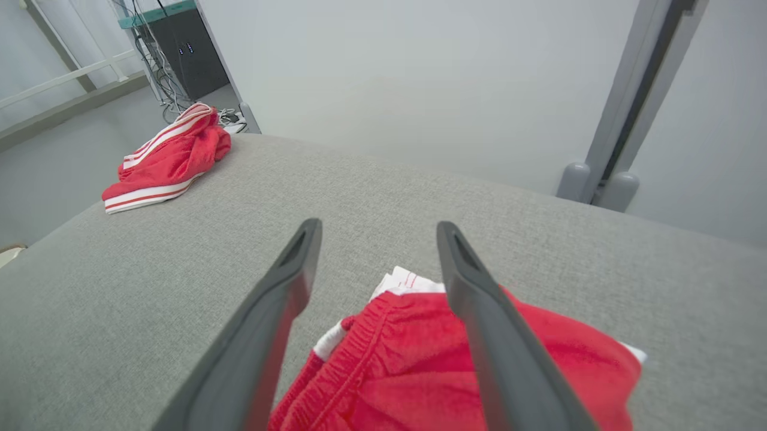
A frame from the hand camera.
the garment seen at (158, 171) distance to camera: 34.9 cm
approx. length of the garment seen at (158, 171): 18.2 cm
